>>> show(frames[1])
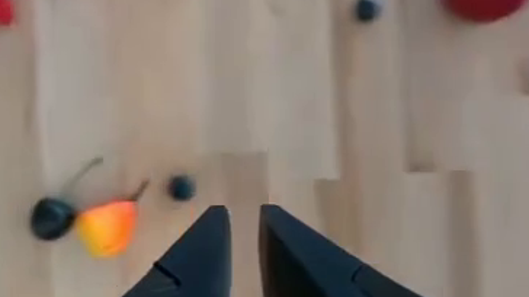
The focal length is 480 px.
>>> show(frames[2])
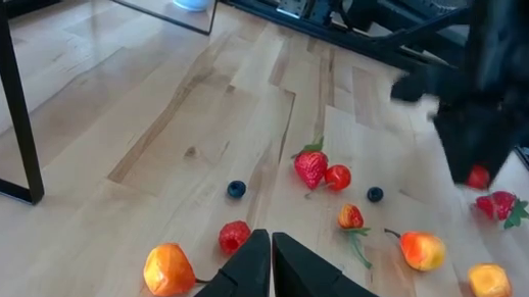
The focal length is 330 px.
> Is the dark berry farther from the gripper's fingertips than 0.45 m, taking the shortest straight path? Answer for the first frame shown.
no
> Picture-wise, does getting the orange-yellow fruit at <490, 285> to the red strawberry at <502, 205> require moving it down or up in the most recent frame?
up
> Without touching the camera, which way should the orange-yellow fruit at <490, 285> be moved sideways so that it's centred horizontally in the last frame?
left
